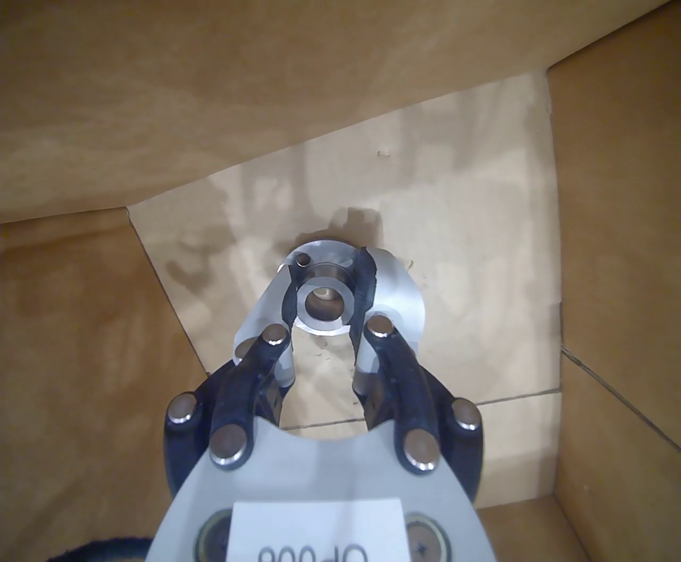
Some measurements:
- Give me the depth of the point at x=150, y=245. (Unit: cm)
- 14.4 centimeters
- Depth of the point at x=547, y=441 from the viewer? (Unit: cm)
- 16.1 centimeters
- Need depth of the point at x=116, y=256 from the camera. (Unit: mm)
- 130 millimeters
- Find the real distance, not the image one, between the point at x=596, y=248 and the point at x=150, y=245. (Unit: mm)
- 225 millimeters
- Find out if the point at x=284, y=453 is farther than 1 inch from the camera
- yes
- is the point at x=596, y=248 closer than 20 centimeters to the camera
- yes
